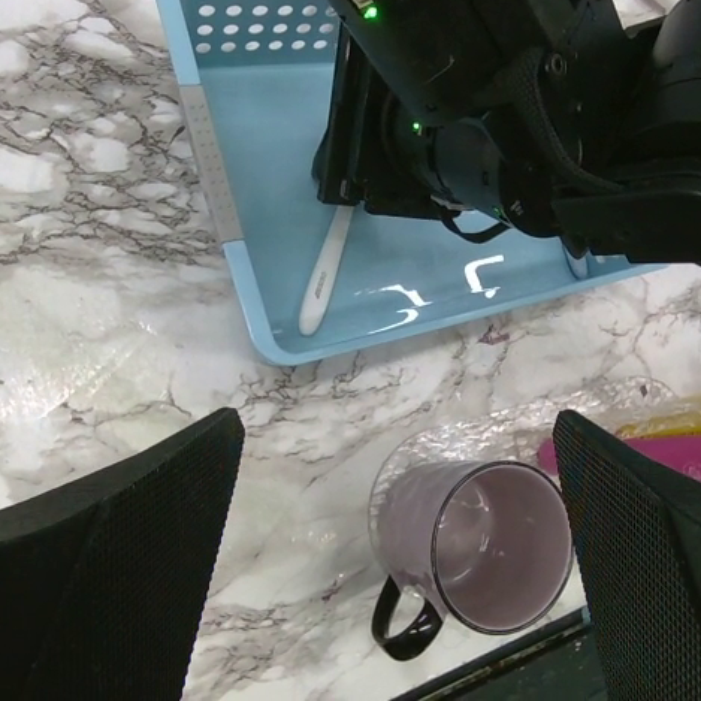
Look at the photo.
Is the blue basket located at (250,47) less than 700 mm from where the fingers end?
yes
